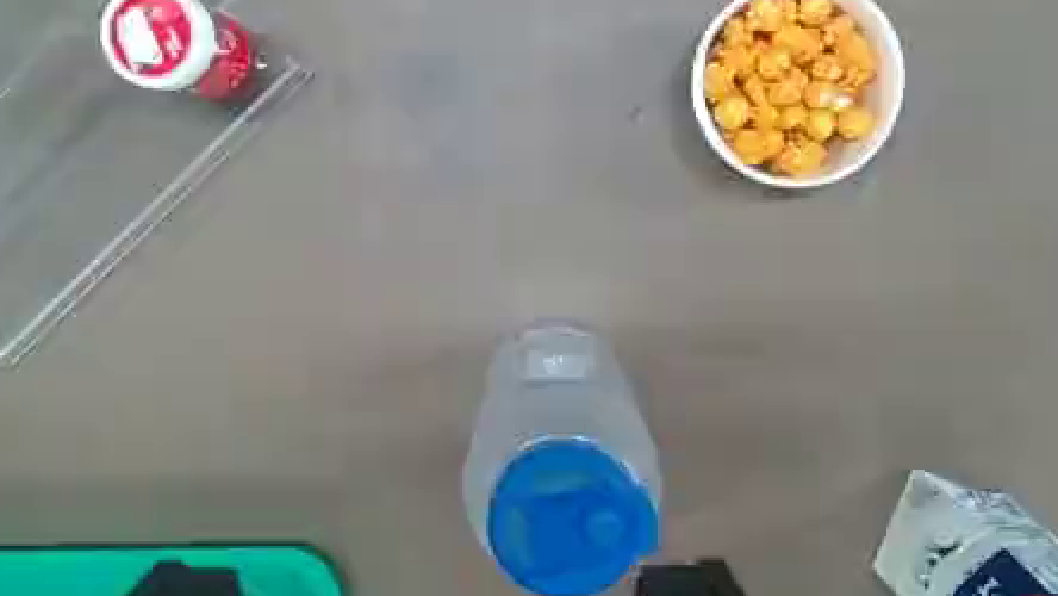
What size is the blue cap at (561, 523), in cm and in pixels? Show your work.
True size ≈ 6.2 cm
Edge pixels: (506, 571), (625, 469)
Apparent size = √((625 - 506)² + (571 - 469)²) = 157 px
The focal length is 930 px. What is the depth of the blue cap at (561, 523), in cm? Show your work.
Depth = focal length × true size / apparent size = 930 × 6.2 / 157 = 36.7 cm
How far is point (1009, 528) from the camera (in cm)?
52.8
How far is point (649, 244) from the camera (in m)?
0.592
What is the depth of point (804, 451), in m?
0.605
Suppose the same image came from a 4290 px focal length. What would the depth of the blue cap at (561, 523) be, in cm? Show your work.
Depth = focal length × true size / apparent size = 4290 × 6.2 / 157 = 169.4 cm
